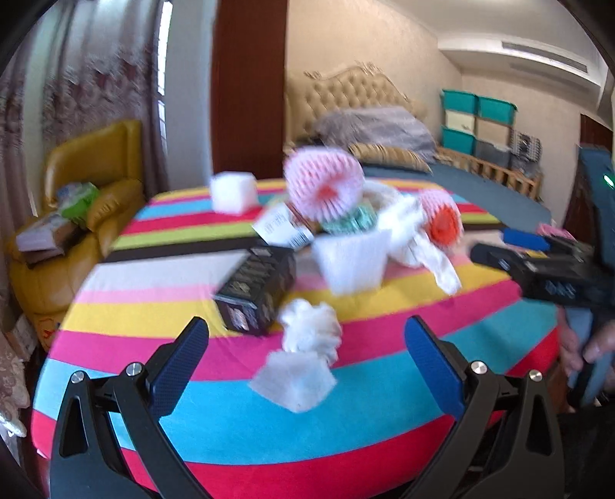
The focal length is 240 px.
[request] Point to a foam cube. Don't guess: give "missing" if it isn't shown.
[reply] (233, 191)
[request] Where in the image can you see a striped cloth? Don't guess: give "missing" if it isn't shown.
[reply] (231, 434)
[request] width of the black box? Give it in inches. Use a full sentence. Don't guess: give "missing" if it isn't shown.
[reply] Measured across, the black box comes to 2.2 inches.
